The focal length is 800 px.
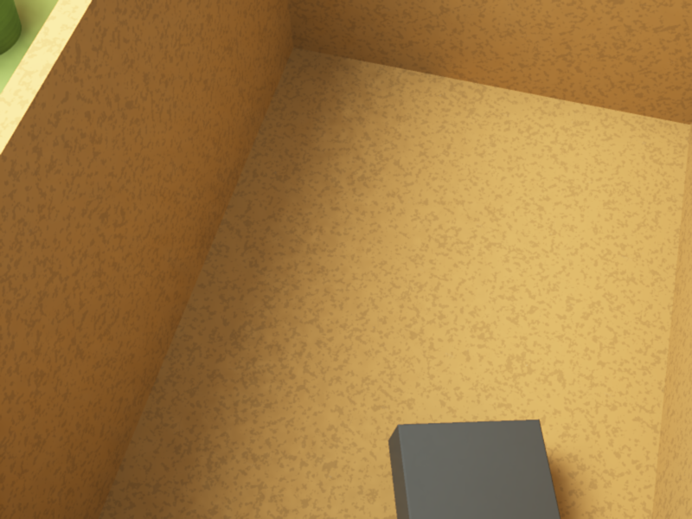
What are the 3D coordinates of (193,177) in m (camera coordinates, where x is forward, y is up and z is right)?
(0.441, 0.045, -0.084)

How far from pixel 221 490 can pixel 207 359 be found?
2.96 inches

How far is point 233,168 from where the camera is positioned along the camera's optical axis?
504 mm

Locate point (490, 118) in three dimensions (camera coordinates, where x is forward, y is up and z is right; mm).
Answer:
(539, 94, 97)

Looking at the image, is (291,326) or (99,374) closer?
(99,374)

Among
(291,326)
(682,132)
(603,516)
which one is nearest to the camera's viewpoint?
(603,516)

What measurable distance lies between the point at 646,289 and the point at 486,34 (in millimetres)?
188

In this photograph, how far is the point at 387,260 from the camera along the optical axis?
489mm

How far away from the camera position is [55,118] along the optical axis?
292 millimetres

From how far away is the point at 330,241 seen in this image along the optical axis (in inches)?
19.53

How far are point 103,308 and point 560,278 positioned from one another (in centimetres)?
26.5

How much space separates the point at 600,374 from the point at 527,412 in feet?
0.159

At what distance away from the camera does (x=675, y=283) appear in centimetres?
47.4

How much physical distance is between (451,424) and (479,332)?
8.6 cm

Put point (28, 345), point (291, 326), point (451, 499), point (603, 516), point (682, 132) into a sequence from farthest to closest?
point (682, 132)
point (291, 326)
point (603, 516)
point (451, 499)
point (28, 345)

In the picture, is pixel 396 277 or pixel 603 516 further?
pixel 396 277

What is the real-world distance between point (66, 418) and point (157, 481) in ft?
0.294

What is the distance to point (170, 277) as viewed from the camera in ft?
1.450

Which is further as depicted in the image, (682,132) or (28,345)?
(682,132)

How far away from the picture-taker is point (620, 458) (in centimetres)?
42.7

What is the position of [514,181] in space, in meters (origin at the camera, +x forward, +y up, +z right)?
(0.514, 0.050, 0.108)

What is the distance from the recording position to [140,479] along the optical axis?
42.9 cm

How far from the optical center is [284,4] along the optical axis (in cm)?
53.0
